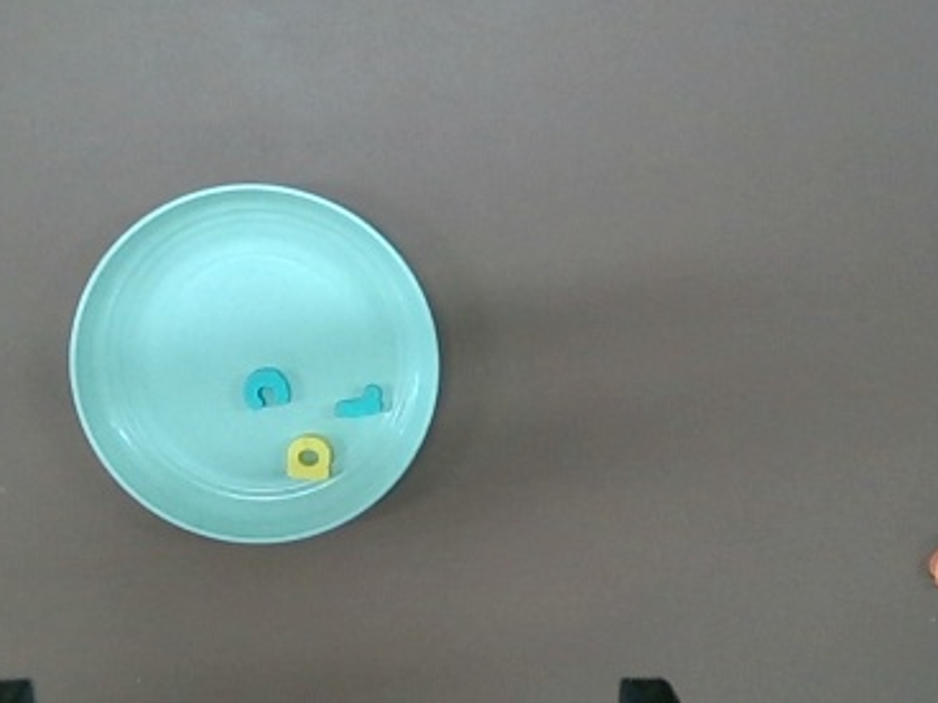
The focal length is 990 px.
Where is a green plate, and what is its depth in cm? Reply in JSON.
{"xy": [240, 278], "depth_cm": 54.3}
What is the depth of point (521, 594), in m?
0.59
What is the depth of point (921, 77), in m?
0.54
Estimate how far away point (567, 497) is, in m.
0.58
